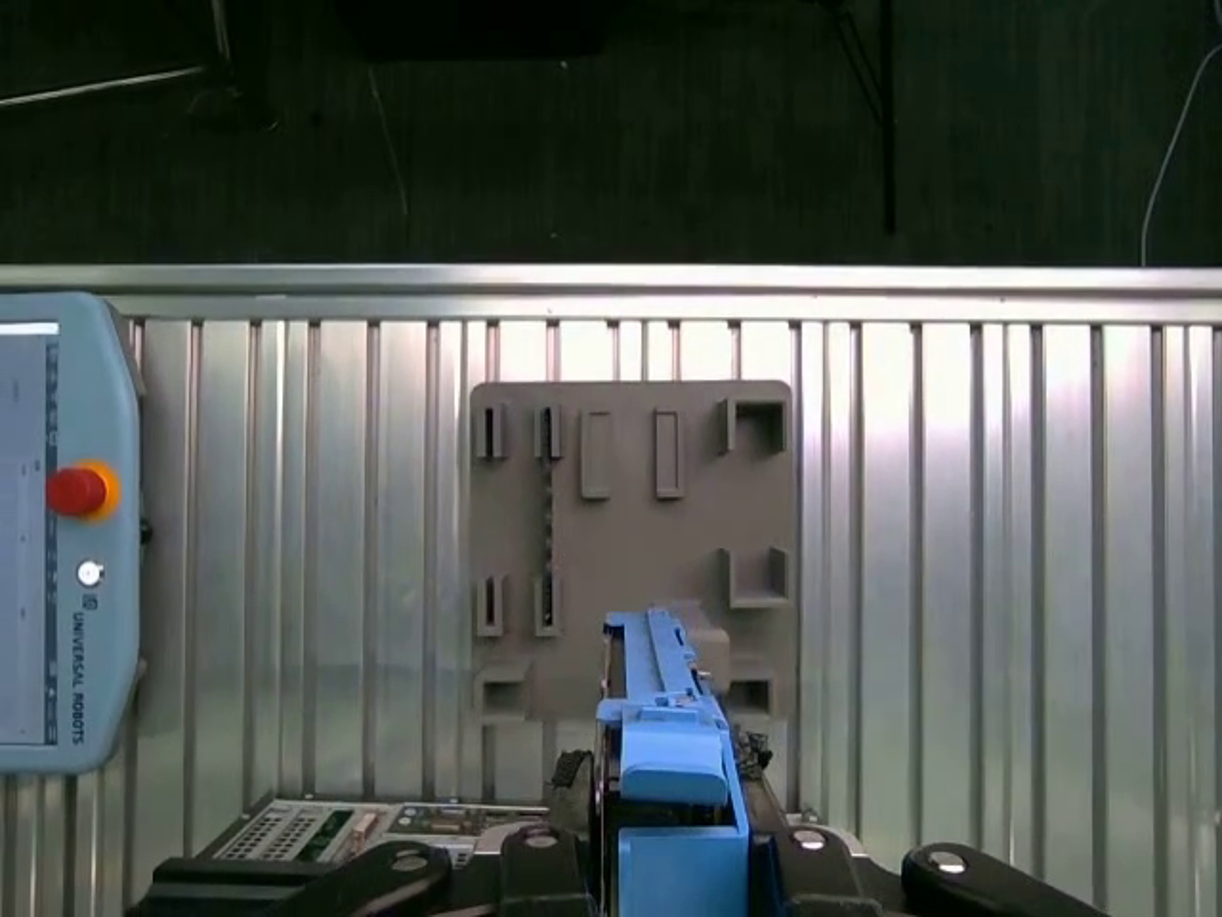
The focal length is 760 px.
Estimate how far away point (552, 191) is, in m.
1.284
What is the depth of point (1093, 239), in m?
1.260
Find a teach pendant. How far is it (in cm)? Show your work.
Pixel: (58, 537)
Endpoints: (70, 293), (70, 774)
Size in the image = 774 − 293 = 481 px
Real size ≈ 29.1 cm
Depth = focal length × real size ÷ size in the image = 760 × 29.1 ÷ 481 = 46.0 cm
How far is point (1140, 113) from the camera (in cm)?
126.7
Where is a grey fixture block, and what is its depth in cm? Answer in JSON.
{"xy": [631, 537], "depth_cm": 47.9}
